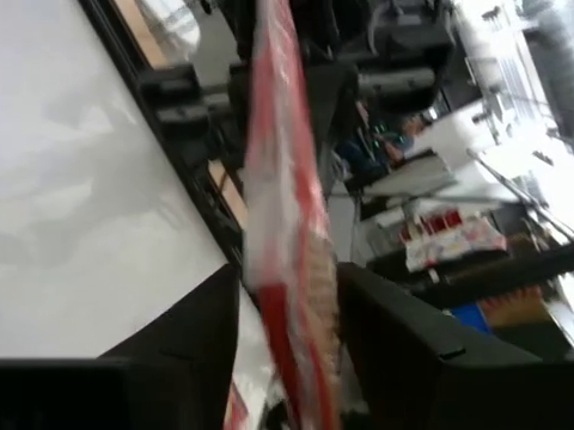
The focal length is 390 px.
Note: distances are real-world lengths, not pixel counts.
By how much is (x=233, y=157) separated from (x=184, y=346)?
600 mm

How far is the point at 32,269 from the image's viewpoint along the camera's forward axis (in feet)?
1.017

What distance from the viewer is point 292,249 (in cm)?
9.4

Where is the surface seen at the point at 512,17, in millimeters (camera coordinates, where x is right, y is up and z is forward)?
(2159, 1908, 3910)

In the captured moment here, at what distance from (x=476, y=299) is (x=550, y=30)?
418.8cm

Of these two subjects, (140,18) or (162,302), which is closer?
(162,302)

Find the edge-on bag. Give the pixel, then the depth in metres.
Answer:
(280,227), 0.095 metres

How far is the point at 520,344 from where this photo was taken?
3229 millimetres

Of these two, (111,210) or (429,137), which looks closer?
(111,210)

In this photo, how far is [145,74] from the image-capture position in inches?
8.69

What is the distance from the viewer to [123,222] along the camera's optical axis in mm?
432

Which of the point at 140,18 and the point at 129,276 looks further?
the point at 140,18

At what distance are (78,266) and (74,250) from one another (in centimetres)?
1.7

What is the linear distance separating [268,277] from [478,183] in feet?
17.362

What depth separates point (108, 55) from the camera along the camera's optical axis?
1.755ft

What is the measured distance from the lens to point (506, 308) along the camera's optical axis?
3.551m

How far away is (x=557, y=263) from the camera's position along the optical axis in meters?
0.539

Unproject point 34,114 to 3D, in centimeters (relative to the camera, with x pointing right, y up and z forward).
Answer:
(-26.0, 10.4, 37.5)
